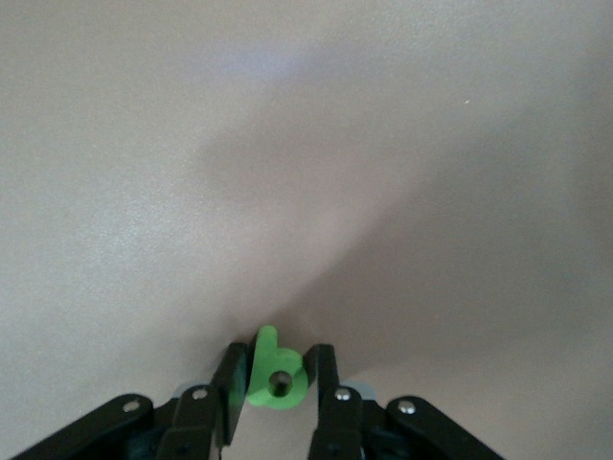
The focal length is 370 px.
Measured from the camera, point (580,367) is 16.4 centimetres away.
The range from the camera to point (198,432) is 9.3 centimetres.
The distance from the camera to point (113,353) is 15.8 centimetres.
Point (193,177) sits 14.8 centimetres from the camera.
Point (389,159) sits 14.8 centimetres from the camera.
